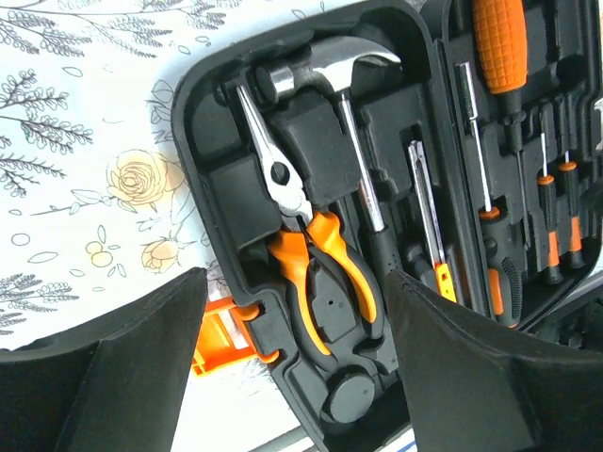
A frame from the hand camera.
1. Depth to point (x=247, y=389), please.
221 millimetres.
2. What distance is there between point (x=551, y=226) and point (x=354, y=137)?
200 millimetres.
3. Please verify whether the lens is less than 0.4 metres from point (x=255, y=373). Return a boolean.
True
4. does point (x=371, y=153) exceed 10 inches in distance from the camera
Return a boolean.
False
